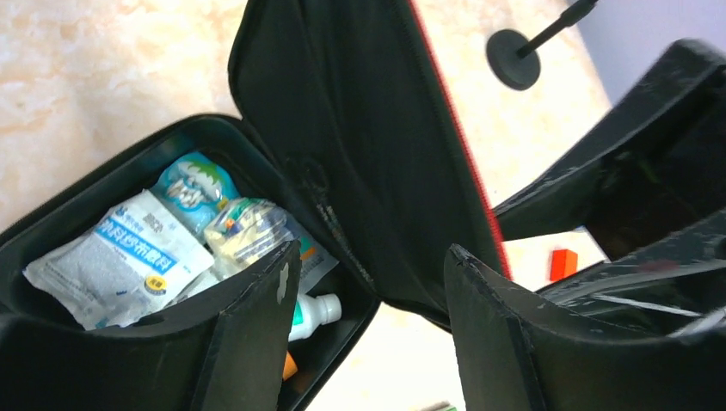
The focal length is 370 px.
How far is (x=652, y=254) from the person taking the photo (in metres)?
0.135

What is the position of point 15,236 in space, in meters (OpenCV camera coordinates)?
(-0.250, 0.022, 0.268)

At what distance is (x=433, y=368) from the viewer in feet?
1.502

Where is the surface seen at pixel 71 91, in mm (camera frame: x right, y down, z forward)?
(-293, -114, 374)

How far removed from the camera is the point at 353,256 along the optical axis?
32.6 centimetres

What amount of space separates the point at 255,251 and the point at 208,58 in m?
0.238

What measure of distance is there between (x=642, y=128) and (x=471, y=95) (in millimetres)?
460

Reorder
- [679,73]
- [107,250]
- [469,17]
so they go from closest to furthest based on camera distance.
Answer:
[679,73], [107,250], [469,17]

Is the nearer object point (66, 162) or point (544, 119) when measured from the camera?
point (66, 162)

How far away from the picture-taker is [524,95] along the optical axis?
0.632 m

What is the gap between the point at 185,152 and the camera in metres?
0.385

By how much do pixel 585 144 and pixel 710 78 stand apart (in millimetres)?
47

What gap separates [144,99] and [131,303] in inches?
8.58

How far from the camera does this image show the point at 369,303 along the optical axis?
1.198 feet

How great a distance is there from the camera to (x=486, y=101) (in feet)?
1.946

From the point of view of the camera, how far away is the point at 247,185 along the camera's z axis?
40.7cm

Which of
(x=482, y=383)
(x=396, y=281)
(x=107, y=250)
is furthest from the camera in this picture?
(x=107, y=250)

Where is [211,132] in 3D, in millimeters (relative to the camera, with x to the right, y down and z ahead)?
(-150, -72, 368)

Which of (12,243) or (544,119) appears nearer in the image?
(12,243)

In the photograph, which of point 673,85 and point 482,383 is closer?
point 482,383

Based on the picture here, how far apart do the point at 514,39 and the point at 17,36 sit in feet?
2.192

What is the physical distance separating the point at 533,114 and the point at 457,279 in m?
0.599

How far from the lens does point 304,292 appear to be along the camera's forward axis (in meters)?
0.380
